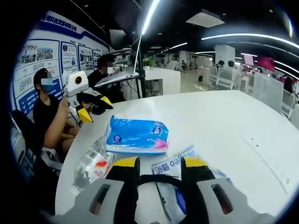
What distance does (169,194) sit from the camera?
13.1cm

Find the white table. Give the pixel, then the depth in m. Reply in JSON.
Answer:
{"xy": [224, 121], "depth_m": 0.324}

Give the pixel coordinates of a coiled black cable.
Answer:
(159, 179)

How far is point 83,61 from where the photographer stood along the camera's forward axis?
5.932 feet

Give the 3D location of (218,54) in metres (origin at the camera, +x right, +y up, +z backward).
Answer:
(3.094, 3.104, -3.874)

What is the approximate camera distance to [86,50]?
1.876m

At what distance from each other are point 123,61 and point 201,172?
5.254 m

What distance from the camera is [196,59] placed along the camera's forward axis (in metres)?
4.822

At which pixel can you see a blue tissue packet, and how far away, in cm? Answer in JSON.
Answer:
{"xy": [138, 135], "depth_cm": 19.5}

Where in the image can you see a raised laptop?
(116,77)

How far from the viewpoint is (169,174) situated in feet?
0.557

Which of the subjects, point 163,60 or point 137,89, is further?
point 163,60

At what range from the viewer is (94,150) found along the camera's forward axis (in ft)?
0.554

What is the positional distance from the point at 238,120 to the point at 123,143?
422mm

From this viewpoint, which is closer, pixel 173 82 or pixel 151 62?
pixel 173 82

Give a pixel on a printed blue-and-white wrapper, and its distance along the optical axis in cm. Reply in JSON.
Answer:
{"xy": [174, 164], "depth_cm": 17.8}

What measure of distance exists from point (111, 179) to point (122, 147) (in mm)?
122

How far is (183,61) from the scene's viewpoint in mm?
4890

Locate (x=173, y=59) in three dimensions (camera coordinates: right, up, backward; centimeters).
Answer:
(75.7, 305.4, -497.2)

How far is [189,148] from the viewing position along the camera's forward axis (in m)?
0.199

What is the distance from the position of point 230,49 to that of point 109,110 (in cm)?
574.9

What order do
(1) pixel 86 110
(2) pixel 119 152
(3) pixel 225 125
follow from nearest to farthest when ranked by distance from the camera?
(2) pixel 119 152
(1) pixel 86 110
(3) pixel 225 125
